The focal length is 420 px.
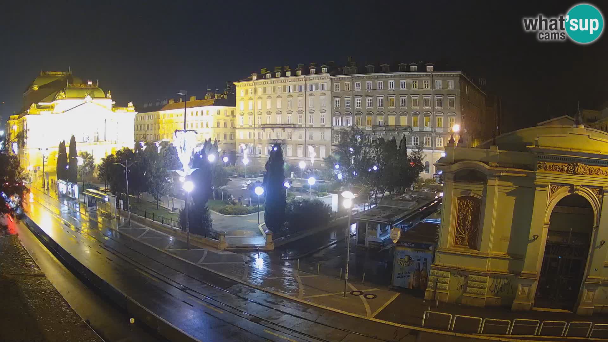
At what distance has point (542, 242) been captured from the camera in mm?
16078

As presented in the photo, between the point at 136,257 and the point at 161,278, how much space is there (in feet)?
15.2

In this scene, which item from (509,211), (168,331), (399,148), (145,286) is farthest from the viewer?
(399,148)

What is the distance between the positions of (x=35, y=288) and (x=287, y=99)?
5207cm

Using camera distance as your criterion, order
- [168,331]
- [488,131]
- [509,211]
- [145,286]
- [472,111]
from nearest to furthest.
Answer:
[168,331] → [509,211] → [145,286] → [472,111] → [488,131]

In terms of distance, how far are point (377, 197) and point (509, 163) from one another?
1135 inches

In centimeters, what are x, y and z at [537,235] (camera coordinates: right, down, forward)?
(891, 247, 1597)

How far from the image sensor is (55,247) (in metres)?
25.9

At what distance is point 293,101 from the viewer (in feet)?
220

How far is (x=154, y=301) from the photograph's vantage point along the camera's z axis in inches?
695

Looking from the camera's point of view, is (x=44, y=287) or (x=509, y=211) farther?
(x=44, y=287)

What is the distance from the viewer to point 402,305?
675 inches

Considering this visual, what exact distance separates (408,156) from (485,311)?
38.1m

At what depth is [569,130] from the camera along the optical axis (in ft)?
53.5

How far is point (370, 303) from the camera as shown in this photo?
17391 millimetres

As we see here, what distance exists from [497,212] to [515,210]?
668 millimetres

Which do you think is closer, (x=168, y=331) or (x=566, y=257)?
(x=168, y=331)

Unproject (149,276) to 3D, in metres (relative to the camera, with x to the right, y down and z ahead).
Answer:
(-7.70, 5.29, 20.88)

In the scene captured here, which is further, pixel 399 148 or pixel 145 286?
pixel 399 148

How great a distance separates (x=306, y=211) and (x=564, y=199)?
57.7ft

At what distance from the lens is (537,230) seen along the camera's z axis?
15.9 m

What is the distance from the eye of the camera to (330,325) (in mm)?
15398

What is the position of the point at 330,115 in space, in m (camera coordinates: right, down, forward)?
(4.10, -8.56, 63.97)
